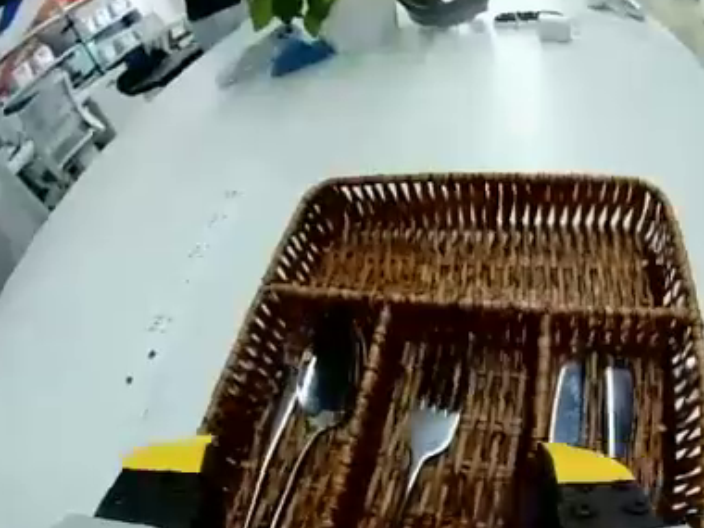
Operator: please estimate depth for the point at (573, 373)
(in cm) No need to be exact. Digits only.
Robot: 18
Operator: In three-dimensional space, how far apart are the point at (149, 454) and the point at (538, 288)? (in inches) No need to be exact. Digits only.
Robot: 9
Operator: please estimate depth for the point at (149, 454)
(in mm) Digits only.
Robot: 92
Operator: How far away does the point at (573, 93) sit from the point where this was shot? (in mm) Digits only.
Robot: 349
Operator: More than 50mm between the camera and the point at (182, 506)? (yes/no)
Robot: yes
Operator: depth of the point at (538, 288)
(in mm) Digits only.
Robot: 225
